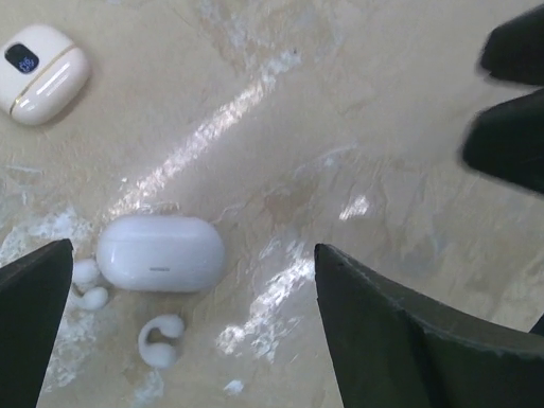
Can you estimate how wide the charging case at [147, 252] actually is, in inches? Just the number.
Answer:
1.5
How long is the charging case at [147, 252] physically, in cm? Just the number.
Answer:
6.6
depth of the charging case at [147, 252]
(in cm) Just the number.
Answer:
21.0
